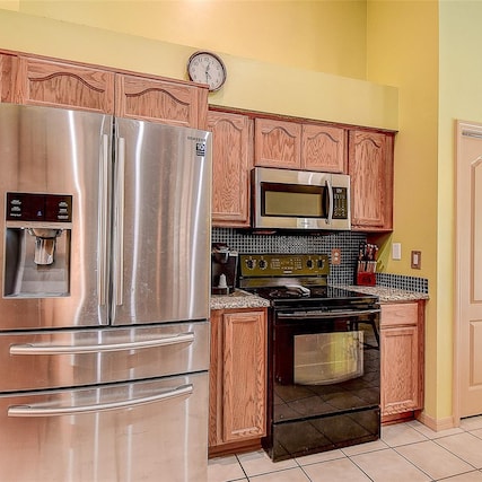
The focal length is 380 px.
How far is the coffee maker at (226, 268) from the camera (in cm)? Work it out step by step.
Opposite edges: (224, 243), (224, 294)
Real size ≈ 33.7 cm
Size in pixels = 294 − 243 = 51 px
Distance = focal length × real size / size in pixels = 380 × 33.7 / 51 = 251.1 cm
